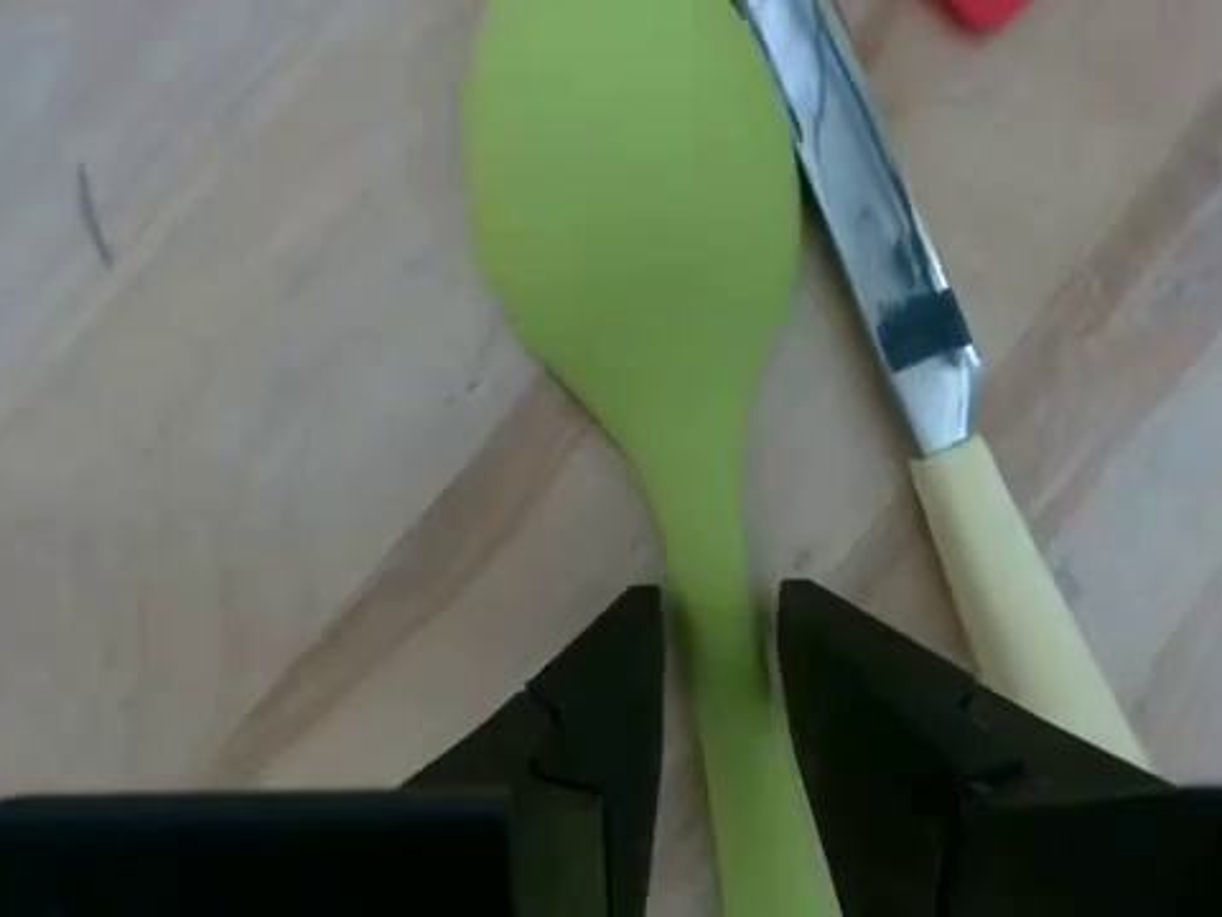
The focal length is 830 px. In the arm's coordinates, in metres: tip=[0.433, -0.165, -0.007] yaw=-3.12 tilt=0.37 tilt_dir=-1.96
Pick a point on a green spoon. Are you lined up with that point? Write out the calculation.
Green spoon: pixel (630, 131)
Where the gripper would land: (709, 610)
Error right in the image: about -0.012 m
Error up in the image: about 0.060 m
Image right, in the arm's axes = (cos(yaw), sin(yaw)) = (cos(-3.12), sin(-3.12)) = (-1.000, -0.022)
Image up, in the arm's axes = (-sin(yaw), cos(yaw)) = (0.022, -1.000)
Move = error right * image right + error up * image up = -0.012 * (-1.000, -0.022) + 0.060 * (0.022, -1.000) = (0.013, -0.060) m
New position = tip + move = (0.433, -0.165) + (0.013, -0.060) = (0.446, -0.225) m
Length of the move = sqrt(0.013^2 + (-0.060)^2) = 0.061 m
Lined up (within 0.02 m)? 0.061 >= 0.02, so no
